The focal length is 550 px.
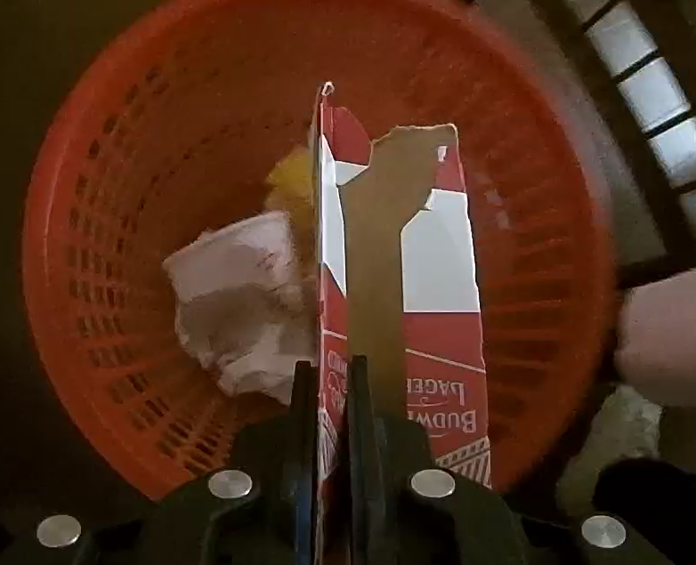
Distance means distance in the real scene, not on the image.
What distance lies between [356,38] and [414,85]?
3.4cm

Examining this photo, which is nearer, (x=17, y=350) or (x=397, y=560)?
(x=397, y=560)

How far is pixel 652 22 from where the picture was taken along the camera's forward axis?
43.0 centimetres

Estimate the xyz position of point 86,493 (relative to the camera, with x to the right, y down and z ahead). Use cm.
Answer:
(-34.4, 28.9, 63.5)

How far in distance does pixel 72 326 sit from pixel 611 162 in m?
0.91

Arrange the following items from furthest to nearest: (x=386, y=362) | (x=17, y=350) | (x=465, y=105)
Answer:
(x=17, y=350), (x=465, y=105), (x=386, y=362)

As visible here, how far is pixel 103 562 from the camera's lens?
6.8cm

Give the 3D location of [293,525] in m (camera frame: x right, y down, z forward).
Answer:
(-0.008, 0.036, 0.075)

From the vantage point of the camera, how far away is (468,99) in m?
0.23

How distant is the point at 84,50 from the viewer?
0.73m

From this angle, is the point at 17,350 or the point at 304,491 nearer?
the point at 304,491

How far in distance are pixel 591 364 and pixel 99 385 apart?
0.17 m

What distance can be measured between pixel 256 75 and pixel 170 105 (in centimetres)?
4.1

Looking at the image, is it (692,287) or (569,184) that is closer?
(569,184)

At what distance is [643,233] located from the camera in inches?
32.75

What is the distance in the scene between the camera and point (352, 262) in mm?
121

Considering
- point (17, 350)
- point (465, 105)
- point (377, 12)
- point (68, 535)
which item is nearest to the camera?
point (68, 535)

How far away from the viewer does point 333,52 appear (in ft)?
0.73

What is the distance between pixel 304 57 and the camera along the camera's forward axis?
223 mm

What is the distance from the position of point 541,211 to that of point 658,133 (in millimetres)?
401

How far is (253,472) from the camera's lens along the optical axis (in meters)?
0.08

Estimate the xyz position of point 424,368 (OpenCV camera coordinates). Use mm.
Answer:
(17, 19, 117)
